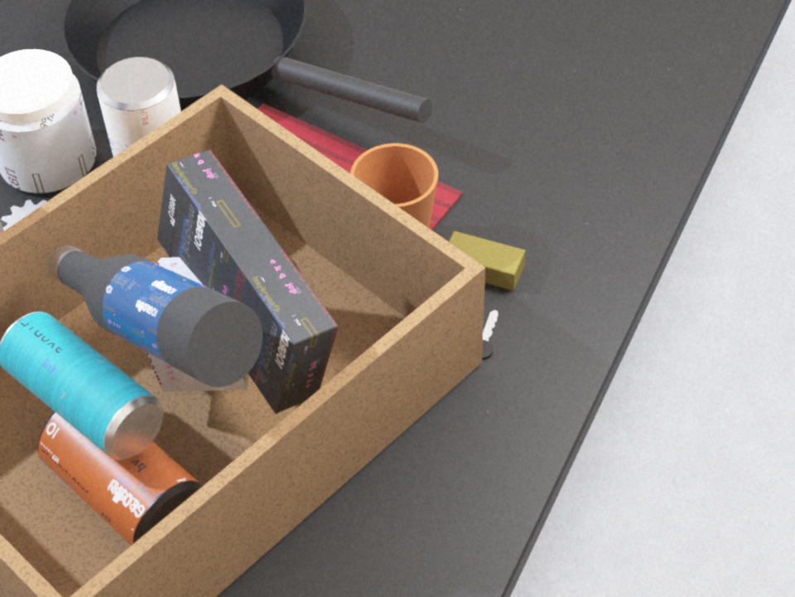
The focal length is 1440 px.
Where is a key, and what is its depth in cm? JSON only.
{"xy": [488, 335], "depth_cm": 119.4}
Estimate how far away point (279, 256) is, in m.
1.045
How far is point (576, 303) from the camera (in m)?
1.217
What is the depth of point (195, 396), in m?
1.158
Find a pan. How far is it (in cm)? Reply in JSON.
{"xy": [216, 48], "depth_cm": 142.8}
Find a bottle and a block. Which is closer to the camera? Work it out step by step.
Bottle: at (165, 313), depth ≈ 97.3 cm
Block: at (493, 258), depth ≈ 122.2 cm
Comparison: 97.3 < 122.2
Closer to the camera: bottle
